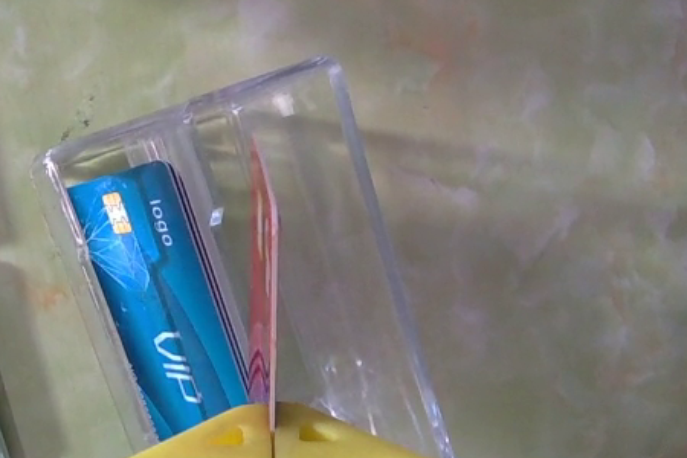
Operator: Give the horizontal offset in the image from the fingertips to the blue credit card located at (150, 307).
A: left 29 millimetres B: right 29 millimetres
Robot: A: left 29 millimetres
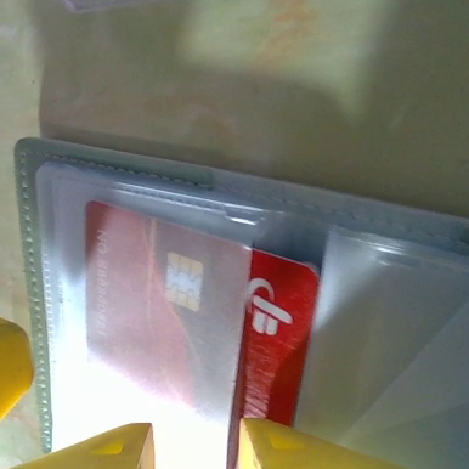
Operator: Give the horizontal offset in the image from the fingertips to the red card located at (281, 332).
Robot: Right 15 millimetres
